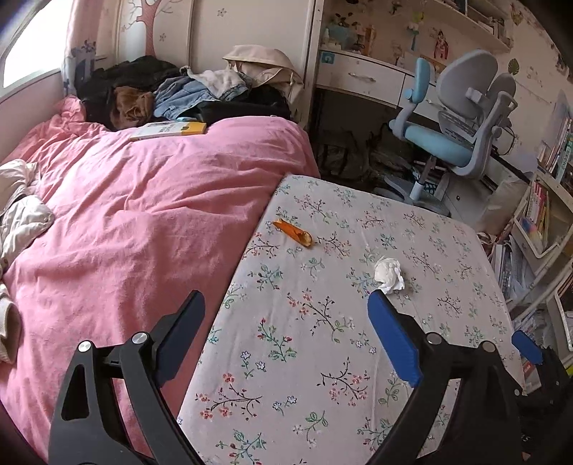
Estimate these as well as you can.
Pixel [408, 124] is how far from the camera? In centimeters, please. 69 centimeters, roughly.
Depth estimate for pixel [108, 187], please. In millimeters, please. Around 307 millimeters.
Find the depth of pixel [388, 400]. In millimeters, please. Estimated at 161 millimeters.
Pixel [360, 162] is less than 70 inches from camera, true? Yes.
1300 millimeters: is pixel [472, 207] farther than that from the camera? No.
